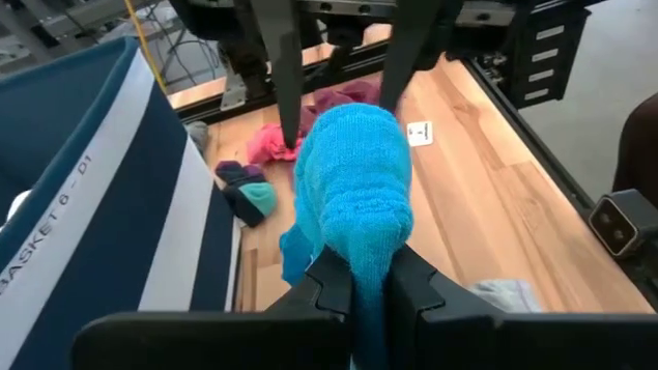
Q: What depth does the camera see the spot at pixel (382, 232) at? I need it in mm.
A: 75 millimetres.
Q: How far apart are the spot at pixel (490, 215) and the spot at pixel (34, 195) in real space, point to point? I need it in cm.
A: 38.9 centimetres.
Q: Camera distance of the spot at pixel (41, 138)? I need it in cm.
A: 34.9 centimetres.
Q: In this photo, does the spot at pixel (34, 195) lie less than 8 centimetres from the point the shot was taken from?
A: No.
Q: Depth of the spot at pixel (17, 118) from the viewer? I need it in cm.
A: 33.3 centimetres.
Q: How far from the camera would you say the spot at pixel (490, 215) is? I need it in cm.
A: 37.3 centimetres.
